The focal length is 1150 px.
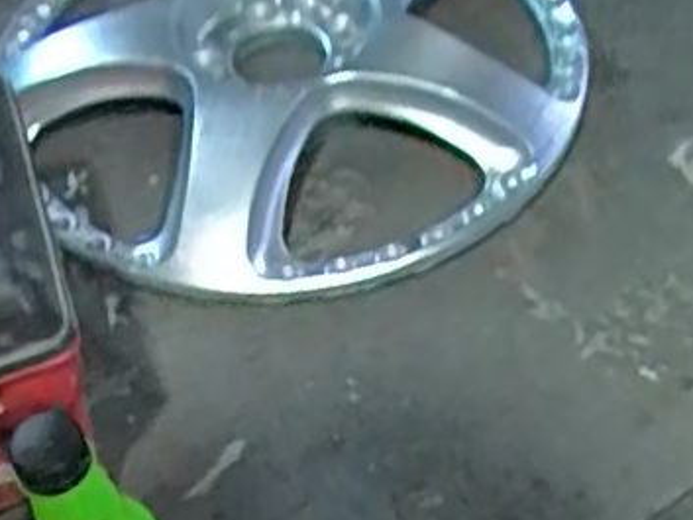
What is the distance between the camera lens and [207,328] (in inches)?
28.28

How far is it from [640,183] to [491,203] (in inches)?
4.16

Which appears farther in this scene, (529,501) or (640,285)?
(640,285)

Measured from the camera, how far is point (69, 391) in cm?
53.7

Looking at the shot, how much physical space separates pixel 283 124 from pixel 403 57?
0.136m

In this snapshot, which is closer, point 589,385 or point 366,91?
point 589,385

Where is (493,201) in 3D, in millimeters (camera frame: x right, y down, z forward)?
(96, -38, 752)

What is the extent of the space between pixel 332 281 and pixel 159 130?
21.0 centimetres

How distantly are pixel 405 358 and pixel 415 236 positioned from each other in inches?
3.30

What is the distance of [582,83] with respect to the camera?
2.645 ft

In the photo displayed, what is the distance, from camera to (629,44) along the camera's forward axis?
2.741ft

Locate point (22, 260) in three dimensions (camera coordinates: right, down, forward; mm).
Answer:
(-145, 0, 506)

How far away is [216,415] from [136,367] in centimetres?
6.5

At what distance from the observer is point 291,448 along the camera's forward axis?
671 mm

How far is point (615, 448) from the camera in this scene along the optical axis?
2.165 ft

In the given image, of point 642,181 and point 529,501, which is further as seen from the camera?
point 642,181

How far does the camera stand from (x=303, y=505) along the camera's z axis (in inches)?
25.37

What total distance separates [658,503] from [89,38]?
506 millimetres

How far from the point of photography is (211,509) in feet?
2.123

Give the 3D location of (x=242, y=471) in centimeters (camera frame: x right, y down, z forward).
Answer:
(-6.1, 12.3, 66.3)

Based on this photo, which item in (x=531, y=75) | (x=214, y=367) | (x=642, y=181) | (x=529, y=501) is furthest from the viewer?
(x=531, y=75)

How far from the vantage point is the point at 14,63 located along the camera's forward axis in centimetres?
85.1

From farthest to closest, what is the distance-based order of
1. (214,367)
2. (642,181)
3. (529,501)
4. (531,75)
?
(531,75), (642,181), (214,367), (529,501)
